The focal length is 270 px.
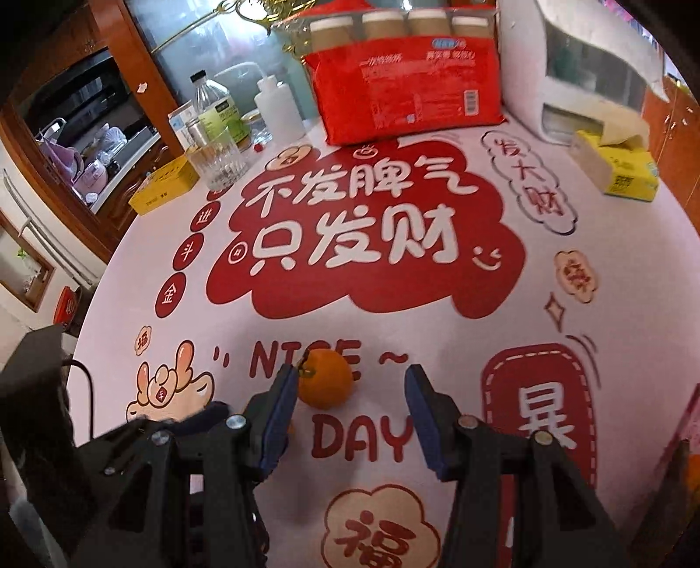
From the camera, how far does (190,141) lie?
1.396ft

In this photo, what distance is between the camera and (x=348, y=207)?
0.887 ft

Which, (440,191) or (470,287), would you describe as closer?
(470,287)

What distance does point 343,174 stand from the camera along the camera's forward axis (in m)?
0.30

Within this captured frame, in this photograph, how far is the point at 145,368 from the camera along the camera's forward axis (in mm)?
229

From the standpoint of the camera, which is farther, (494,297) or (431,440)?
(494,297)

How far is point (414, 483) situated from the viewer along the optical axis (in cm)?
13.8

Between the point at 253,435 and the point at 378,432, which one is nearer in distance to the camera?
the point at 253,435

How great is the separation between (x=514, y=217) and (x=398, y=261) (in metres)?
0.13

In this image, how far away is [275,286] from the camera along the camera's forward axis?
0.782 feet

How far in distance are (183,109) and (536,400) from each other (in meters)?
0.73

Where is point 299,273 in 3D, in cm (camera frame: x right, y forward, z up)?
(-4.7, 24.0, 2.5)

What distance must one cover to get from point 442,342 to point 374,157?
0.843ft

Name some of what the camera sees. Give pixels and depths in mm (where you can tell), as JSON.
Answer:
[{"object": "red packet", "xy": [407, 92], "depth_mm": 265}, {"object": "yellow box", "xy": [164, 186], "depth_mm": 390}, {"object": "open yellow carton", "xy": [617, 168]}, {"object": "stemmed orange", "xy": [326, 378], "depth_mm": 155}, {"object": "clear tumbler", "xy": [217, 160]}]

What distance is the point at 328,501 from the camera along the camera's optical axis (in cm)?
14.1

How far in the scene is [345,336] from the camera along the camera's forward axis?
0.655 feet

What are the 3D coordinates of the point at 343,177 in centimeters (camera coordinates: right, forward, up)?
(-0.9, 30.1, 15.1)

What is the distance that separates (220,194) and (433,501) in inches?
17.95
